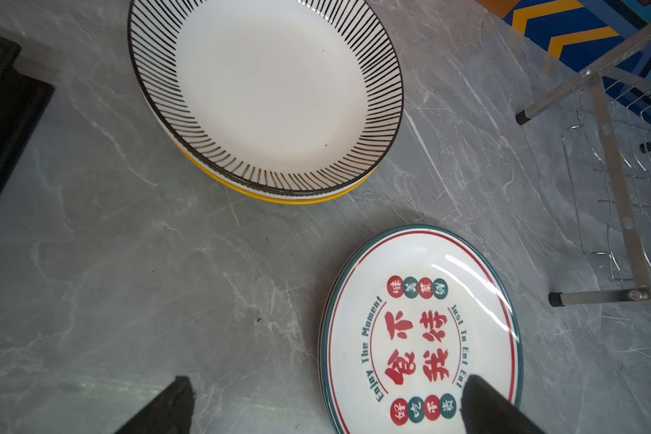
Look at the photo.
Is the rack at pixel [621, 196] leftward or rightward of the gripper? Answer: right
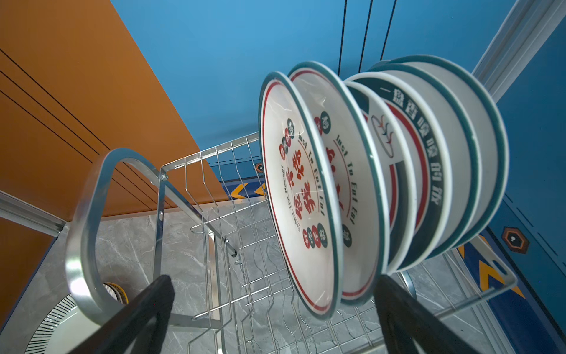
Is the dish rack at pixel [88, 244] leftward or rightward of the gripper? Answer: left
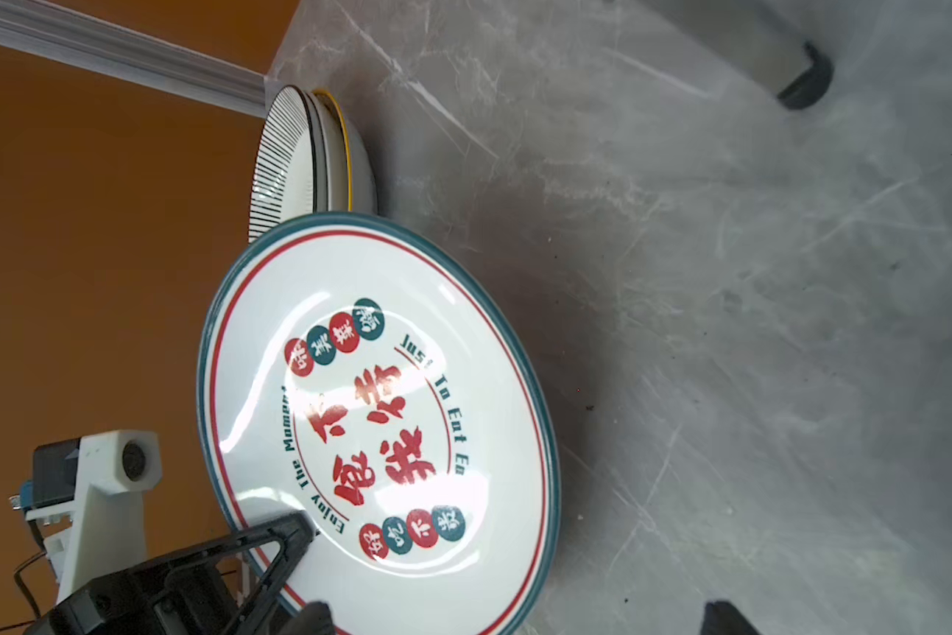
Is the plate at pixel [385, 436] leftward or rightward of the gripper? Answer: left
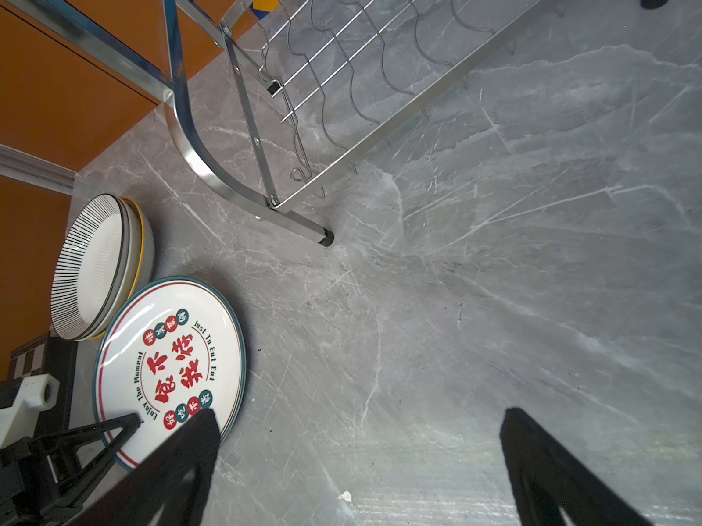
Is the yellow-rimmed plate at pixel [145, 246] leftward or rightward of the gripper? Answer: left
